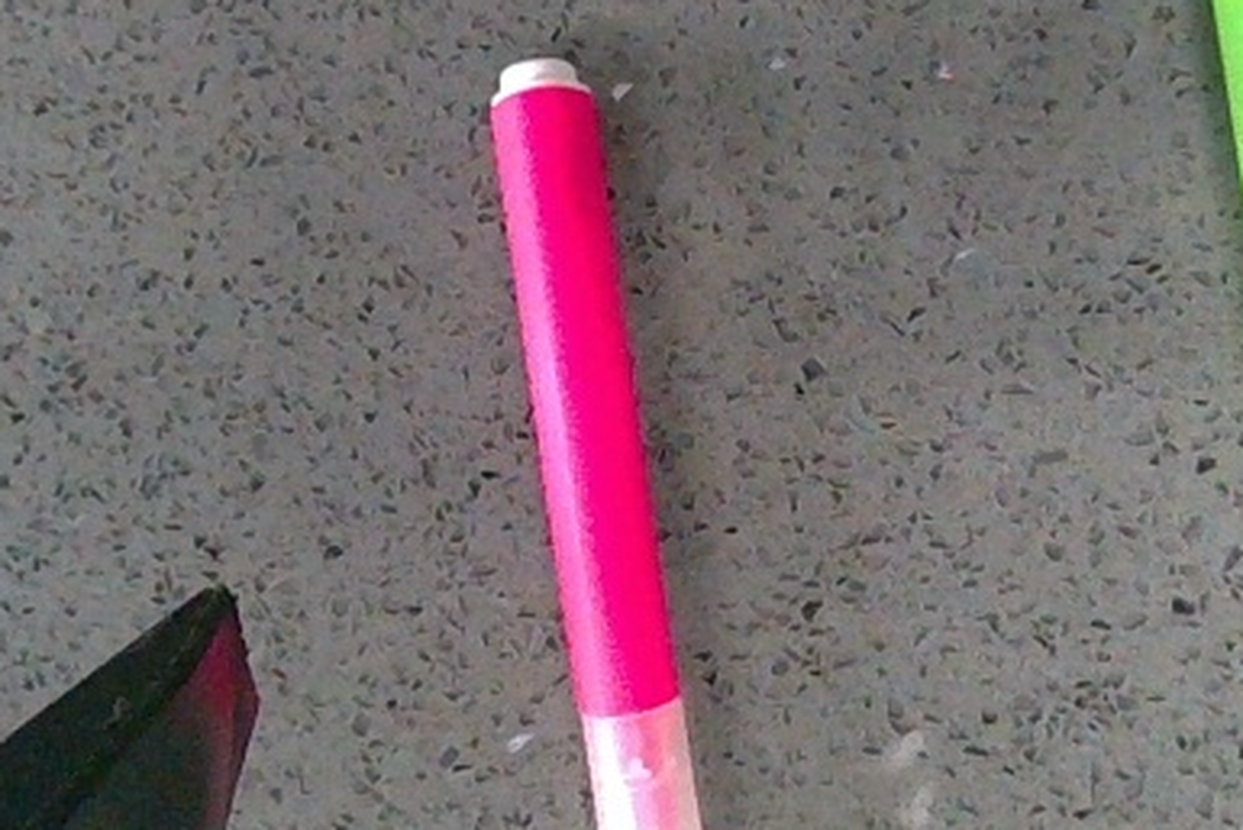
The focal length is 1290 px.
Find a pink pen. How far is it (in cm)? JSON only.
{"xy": [550, 134], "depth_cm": 18.6}
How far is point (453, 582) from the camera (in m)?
0.20
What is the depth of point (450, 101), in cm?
20.1
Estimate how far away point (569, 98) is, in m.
0.19
